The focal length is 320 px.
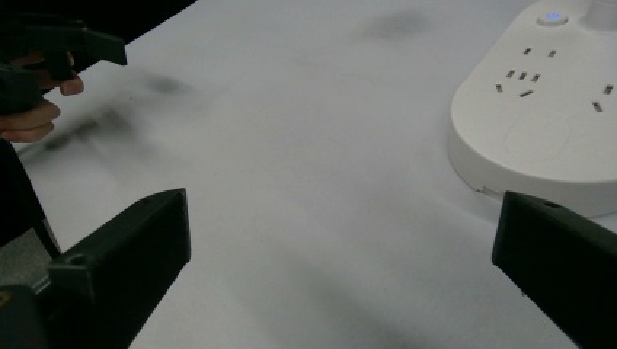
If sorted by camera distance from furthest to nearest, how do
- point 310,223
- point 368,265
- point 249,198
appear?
point 249,198
point 310,223
point 368,265

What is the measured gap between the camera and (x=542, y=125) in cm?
15.3

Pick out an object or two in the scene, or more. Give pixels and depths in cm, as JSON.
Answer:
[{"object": "small lit button", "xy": [553, 16], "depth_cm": 20.2}]

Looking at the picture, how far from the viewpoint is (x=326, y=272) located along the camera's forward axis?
0.171m

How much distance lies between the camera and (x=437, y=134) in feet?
0.683

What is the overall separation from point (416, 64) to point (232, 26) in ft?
0.942

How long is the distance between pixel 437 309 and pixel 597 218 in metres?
0.084

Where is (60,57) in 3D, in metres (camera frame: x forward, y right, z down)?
(0.299, -0.236, -0.111)

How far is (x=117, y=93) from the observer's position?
0.413m

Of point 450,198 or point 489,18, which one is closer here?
point 450,198

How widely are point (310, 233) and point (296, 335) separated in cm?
5.6

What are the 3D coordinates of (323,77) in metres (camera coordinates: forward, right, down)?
(0.291, 0.015, -0.089)

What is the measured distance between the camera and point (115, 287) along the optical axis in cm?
6.1

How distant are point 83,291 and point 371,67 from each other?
10.57 inches

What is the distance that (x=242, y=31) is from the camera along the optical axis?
0.418m

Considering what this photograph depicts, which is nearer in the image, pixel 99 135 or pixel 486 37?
pixel 486 37

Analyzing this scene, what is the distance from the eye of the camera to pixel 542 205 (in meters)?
0.078

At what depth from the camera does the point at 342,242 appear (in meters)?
0.180
